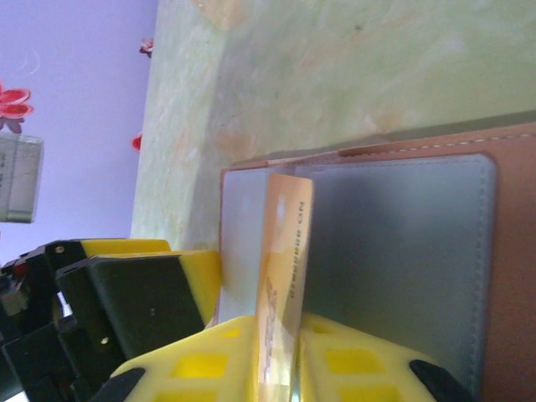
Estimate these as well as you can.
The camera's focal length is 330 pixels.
1. Would the gripper's fingertips need to travel more than 3.4 inches in a straight line to reach the tan-gold credit card at x=289, y=193? True or false?
False
2. What vertical direction in the picture is the tan-gold credit card at x=289, y=193 from the brown wallet at x=508, y=378, up or down?
Up
3. Direction check: does moving the tan-gold credit card at x=289, y=193 to the brown wallet at x=508, y=378 mean going left or right in the image?
Right
